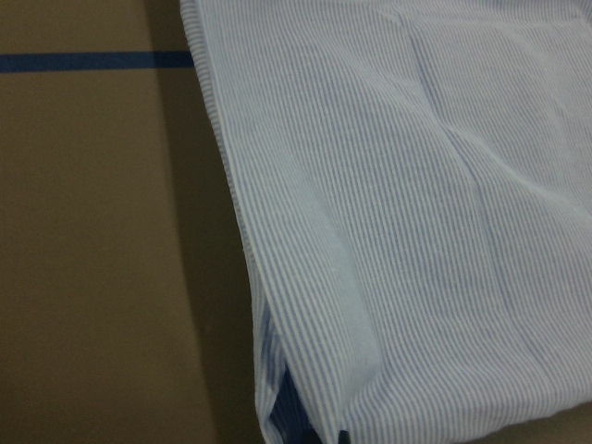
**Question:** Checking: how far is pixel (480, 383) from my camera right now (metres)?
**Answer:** 0.180 m.

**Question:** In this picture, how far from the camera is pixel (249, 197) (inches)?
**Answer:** 7.0 in.

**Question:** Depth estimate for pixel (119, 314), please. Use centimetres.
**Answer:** 17.1 cm.

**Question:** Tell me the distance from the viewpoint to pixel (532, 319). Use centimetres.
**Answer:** 20.4 cm.

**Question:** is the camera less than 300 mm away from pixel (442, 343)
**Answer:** Yes.

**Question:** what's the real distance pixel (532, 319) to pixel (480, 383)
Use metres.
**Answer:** 0.047 m.

